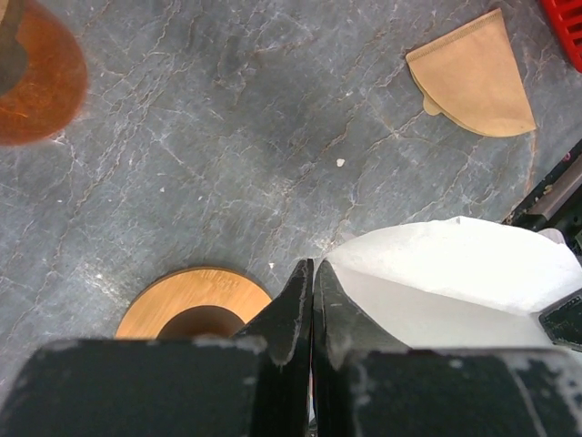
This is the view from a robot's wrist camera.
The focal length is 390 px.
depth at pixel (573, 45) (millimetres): 354
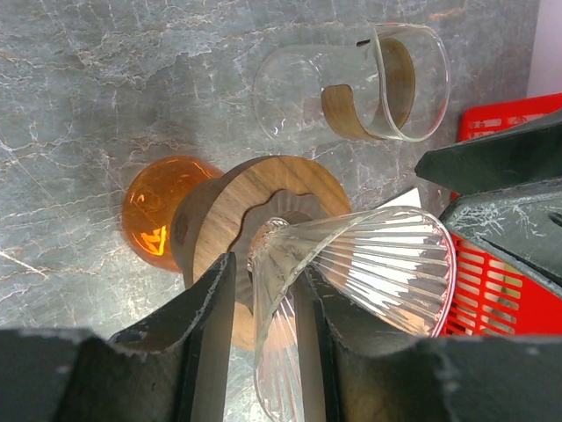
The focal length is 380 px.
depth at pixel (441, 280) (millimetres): 162
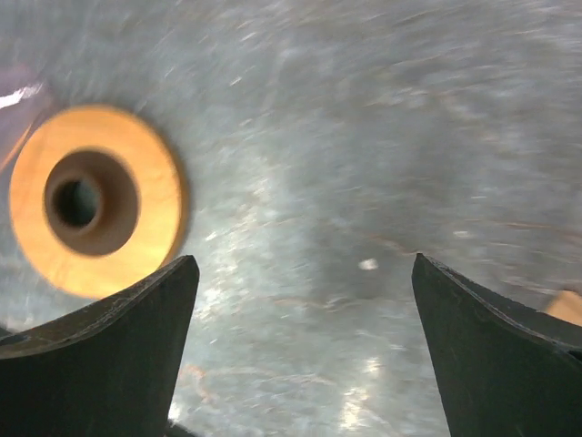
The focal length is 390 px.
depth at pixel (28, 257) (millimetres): 264
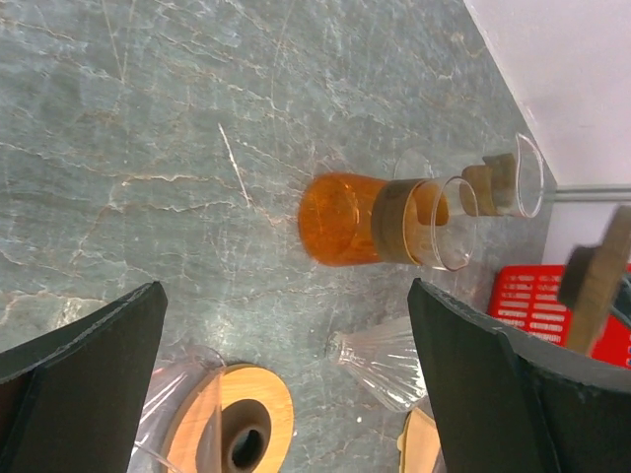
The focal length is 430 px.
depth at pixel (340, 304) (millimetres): 433
